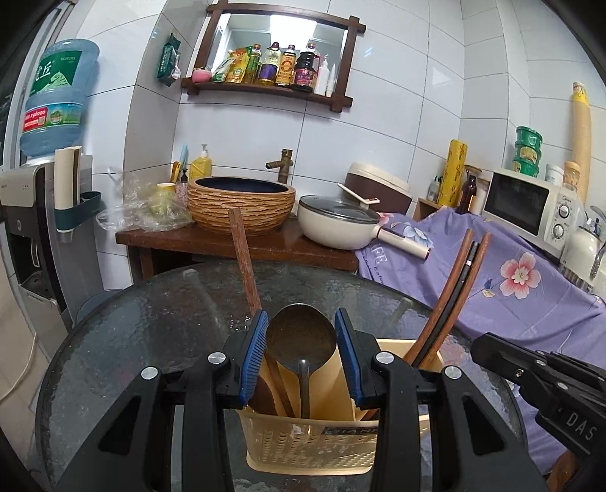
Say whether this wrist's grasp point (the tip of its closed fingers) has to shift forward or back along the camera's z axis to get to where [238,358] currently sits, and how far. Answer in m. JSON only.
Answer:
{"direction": "back", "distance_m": 0.050}

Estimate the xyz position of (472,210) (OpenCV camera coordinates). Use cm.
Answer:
(76.9, -20.1, 83.1)

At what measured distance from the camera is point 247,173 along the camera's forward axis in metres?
1.00

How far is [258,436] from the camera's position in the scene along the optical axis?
4.14 inches

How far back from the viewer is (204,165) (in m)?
0.89

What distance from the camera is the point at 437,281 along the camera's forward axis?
24.95 inches

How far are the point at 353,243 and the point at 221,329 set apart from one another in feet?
1.62

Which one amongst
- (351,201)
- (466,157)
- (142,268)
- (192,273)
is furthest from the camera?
(466,157)

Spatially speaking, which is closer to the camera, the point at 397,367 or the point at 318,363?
the point at 397,367

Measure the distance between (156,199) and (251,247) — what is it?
1.247 ft

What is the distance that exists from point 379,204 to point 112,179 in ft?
3.23

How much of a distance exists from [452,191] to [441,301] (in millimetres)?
1069

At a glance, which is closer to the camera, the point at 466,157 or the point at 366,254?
the point at 366,254

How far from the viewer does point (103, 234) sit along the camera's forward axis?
24.29 inches

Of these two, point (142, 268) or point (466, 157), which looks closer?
point (142, 268)

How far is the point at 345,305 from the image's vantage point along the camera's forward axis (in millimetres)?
473

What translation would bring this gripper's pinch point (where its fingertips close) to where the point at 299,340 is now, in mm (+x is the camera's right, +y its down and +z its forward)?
(-1, 11, -12)

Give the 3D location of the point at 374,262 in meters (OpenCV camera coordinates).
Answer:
(0.231, 0.024, 0.729)

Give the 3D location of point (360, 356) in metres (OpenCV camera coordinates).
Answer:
(0.022, 0.039, 0.081)

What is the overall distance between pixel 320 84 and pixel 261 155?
1.371ft

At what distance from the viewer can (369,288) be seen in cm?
55.9

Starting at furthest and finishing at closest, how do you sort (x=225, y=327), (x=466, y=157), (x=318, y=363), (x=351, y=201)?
(x=466, y=157) → (x=351, y=201) → (x=225, y=327) → (x=318, y=363)

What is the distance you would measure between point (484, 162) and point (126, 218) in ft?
5.09

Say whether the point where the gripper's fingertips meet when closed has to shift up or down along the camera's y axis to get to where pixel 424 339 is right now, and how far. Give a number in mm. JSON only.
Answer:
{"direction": "down", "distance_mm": 31}

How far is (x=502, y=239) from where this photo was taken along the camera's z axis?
2.039 ft

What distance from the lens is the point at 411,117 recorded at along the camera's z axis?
0.96m

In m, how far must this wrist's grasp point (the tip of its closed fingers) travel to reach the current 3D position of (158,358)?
0.26
